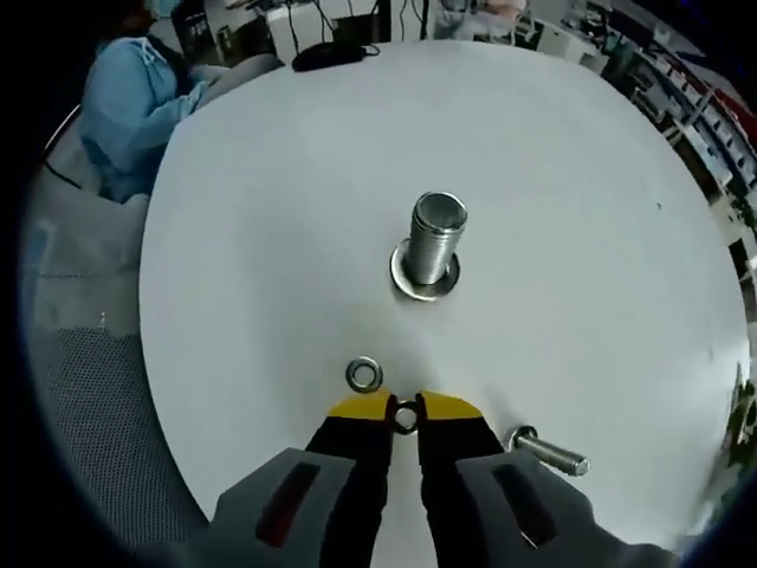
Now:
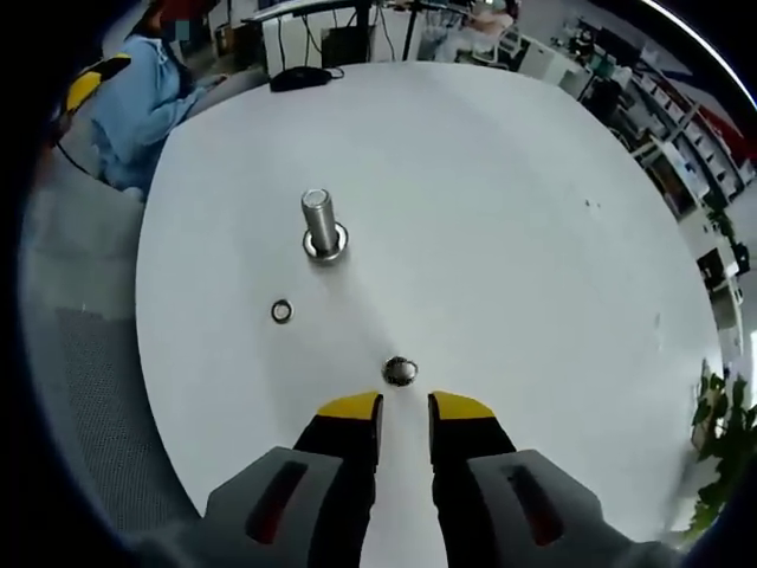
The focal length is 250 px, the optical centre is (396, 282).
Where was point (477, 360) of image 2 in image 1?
[593, 406]
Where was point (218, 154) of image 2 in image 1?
[234, 144]
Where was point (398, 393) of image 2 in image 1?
hidden
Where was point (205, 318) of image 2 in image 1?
[241, 385]
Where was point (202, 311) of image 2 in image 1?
[236, 374]
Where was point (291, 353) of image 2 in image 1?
hidden
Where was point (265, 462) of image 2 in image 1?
on the gripper
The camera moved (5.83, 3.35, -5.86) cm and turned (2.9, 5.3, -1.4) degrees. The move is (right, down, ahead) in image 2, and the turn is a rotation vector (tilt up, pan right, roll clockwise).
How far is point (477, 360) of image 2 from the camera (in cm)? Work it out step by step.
Same point in image 1: (593, 406)
Lens distortion: too large to triangulate
Depth ~ 18.1 cm
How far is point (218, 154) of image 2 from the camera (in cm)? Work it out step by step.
Same point in image 1: (234, 144)
Lens distortion: too large to triangulate
Depth ~ 23.9 cm
